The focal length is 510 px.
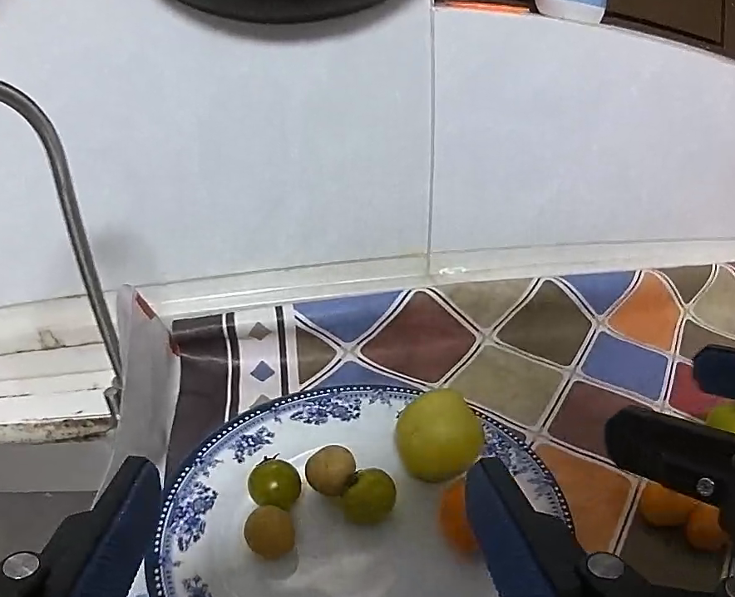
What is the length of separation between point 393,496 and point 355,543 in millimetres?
31

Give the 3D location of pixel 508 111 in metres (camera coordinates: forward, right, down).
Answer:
(0.348, 0.105, -0.137)

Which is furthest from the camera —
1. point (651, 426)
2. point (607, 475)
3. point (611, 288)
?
point (611, 288)

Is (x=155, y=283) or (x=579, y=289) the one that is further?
(x=579, y=289)

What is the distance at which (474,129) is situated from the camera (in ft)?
1.149

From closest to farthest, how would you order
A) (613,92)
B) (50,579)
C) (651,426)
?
1. (50,579)
2. (651,426)
3. (613,92)

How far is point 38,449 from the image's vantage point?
0.306 metres

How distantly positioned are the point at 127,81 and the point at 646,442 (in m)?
0.333

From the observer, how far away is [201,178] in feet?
1.079

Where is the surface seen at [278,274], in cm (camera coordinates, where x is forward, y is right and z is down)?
(37.7, -6.6, -1.8)

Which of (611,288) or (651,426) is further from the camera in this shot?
(611,288)

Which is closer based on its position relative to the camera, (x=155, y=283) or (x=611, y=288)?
(x=155, y=283)

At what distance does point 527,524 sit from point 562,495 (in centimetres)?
18.9

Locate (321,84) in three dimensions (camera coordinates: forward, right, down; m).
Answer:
(0.314, -0.028, -0.141)

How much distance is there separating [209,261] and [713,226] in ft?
1.604

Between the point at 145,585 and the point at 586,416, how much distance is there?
29.1cm

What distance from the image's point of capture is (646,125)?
0.373 metres

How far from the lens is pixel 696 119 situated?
1.238ft

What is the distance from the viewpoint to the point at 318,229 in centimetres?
36.6

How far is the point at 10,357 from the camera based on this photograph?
34.2cm

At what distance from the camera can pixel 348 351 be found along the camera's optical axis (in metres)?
0.378

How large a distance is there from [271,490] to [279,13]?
27.5 centimetres

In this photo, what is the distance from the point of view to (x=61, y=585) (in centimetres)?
6.4
